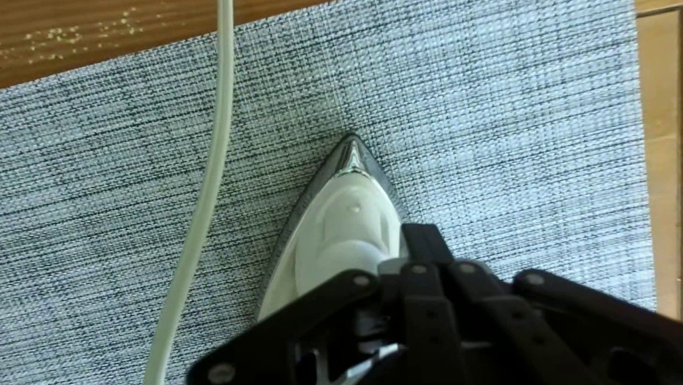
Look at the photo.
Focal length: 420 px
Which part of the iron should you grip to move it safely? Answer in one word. Handle
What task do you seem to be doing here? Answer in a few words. Gripping or moving an iron
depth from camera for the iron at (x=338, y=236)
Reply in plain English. The distance between the lens and the iron at (x=338, y=236) is 185mm.
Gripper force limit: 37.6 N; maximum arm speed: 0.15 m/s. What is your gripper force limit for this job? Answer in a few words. 37.6 N
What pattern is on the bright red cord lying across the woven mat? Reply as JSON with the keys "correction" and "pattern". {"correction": "the cord is off-white, not bright red", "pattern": "none, it is plain"}
